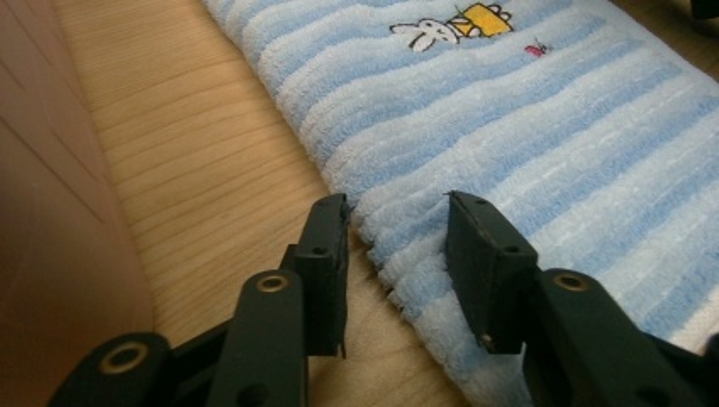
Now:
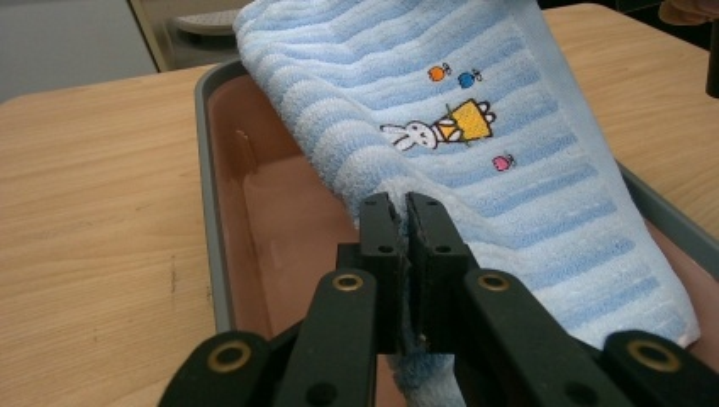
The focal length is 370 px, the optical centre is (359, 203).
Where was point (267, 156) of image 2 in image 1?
out of view
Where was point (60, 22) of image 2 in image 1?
out of view
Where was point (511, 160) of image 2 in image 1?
moved
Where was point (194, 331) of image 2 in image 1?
out of view
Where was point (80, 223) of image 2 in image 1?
out of view
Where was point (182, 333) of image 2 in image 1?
out of view
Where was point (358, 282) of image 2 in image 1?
on the gripper
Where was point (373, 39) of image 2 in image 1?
out of view
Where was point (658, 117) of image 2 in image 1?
out of view
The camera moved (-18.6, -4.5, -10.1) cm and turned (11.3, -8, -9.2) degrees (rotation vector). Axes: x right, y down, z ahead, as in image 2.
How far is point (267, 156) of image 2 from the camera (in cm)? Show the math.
Same point in image 1: out of view, so can't triangulate
Depth ~ 29.9 cm
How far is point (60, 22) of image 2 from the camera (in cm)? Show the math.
Same point in image 1: out of view, so can't triangulate
Depth ~ 103.7 cm
